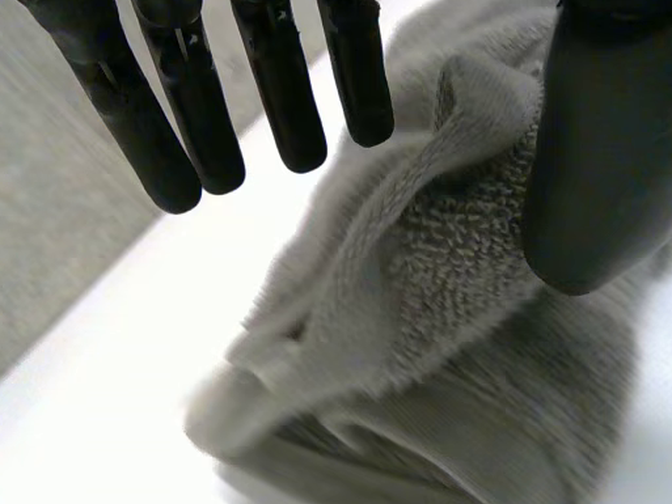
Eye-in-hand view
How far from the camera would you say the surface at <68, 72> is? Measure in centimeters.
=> 56.8 cm
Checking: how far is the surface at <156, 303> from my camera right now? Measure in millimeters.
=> 438 mm
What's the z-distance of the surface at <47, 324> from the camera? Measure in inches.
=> 22.3 in
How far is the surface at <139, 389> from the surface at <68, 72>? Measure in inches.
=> 15.9 in
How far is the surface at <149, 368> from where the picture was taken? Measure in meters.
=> 0.360 m
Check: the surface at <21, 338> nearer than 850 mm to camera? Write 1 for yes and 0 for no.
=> 1
